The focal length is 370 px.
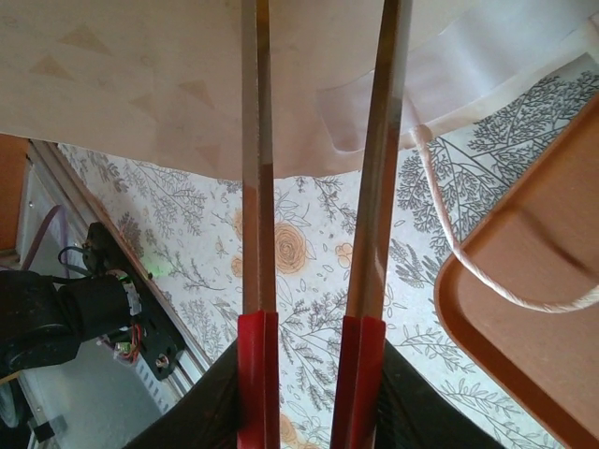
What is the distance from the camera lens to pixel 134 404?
1.513 ft

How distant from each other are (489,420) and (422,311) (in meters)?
0.069

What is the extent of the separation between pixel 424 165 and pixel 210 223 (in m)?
0.197

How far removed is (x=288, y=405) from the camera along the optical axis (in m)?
0.302

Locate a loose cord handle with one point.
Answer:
(468, 263)

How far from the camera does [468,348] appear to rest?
0.195 m

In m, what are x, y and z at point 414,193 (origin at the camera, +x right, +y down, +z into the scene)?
(0.066, -0.020, 0.212)

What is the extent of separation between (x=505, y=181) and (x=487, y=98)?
4.3 centimetres

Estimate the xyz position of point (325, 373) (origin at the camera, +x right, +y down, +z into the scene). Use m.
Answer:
(0.018, 0.109, 0.273)

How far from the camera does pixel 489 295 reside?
0.192m

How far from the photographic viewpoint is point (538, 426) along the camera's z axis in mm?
190

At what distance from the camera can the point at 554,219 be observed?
6.66 inches

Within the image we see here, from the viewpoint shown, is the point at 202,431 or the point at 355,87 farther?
the point at 355,87

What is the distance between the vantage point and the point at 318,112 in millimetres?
221

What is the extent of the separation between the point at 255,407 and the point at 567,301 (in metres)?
0.170

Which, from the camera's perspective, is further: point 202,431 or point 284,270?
point 284,270

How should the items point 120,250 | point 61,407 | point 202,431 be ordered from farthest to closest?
point 61,407 > point 120,250 > point 202,431

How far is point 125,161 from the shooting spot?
0.396 metres
